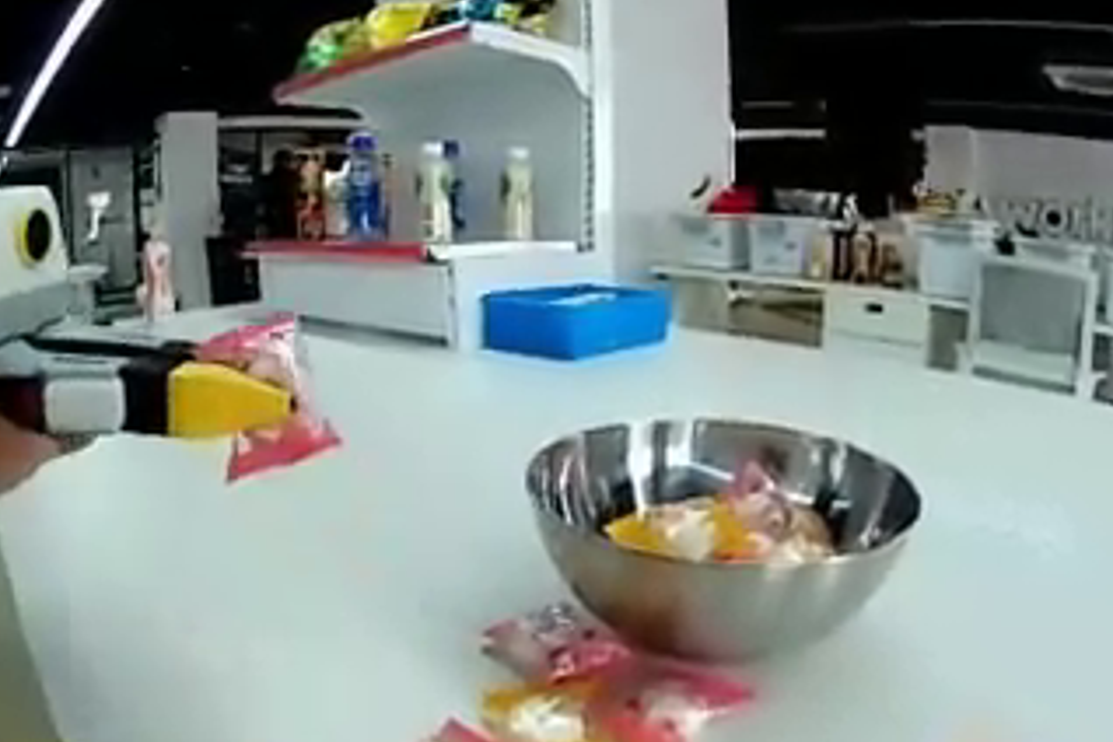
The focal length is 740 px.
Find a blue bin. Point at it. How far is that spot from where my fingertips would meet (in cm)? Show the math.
Where the fingertips would meet: pixel (557, 713), depth: about 12.8 cm
Blue bin: pixel (575, 323), depth: about 107.8 cm
Ahead = object depth - fingertip depth = 107.8 - 12.8 = 95.0 cm
Right of the fingertips: about 10.6 cm
Down from the fingertips: about -18.6 cm
Total distance = sqrt(ahead^2 + right^2 + down^2) = sqrt(95.0^2 + 10.6^2 + (-18.6)^2) = 97.4 cm
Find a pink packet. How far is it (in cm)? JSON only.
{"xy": [274, 414], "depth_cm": 27.4}
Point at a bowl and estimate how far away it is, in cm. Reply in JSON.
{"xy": [715, 526], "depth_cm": 36.1}
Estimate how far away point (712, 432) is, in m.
0.446
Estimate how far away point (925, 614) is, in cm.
36.9
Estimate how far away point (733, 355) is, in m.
1.117
